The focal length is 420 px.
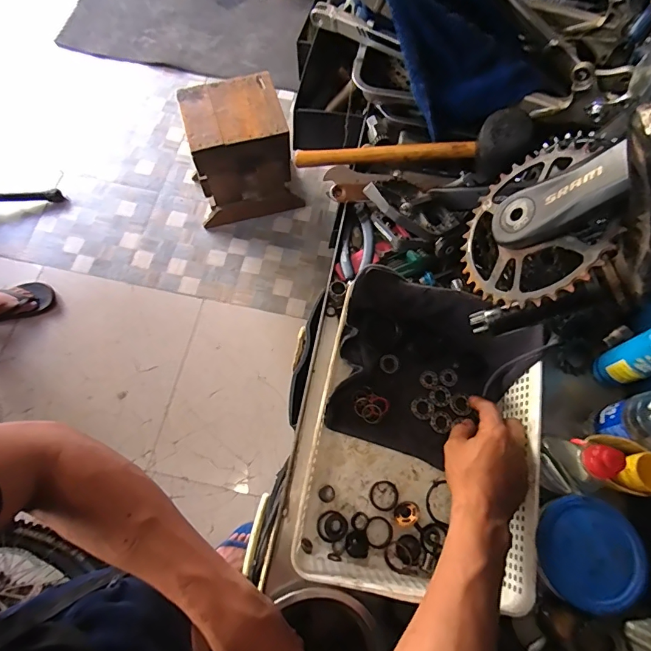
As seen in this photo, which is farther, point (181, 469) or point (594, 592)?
point (181, 469)

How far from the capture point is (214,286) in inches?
59.54

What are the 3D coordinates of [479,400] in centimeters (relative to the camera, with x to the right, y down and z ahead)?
(18.8, 9.1, 51.0)

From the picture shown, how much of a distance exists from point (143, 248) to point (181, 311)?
295 mm

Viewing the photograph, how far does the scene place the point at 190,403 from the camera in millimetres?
1377

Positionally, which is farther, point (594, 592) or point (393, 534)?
point (393, 534)

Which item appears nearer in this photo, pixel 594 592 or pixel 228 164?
pixel 594 592

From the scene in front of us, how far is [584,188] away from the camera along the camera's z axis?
0.288 meters

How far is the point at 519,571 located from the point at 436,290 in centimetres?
31.6

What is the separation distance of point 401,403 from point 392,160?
0.361 metres

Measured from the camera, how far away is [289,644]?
379mm

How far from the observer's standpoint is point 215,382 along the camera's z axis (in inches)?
55.40

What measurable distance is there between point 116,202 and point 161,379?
0.734 meters

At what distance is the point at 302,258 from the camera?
1.532 m

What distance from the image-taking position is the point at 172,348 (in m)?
1.434

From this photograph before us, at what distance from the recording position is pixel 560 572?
0.418 meters

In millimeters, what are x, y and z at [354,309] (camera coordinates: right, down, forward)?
(38, -21, 553)

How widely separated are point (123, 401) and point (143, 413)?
3.10 inches

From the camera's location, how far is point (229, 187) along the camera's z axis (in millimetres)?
1441

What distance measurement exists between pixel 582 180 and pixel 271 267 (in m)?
1.329

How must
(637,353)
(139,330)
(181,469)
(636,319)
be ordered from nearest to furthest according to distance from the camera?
(637,353)
(636,319)
(181,469)
(139,330)

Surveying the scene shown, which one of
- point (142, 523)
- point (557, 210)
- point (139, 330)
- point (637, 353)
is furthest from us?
point (139, 330)

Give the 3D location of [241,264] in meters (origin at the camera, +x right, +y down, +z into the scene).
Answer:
(-0.314, -0.228, 1.561)
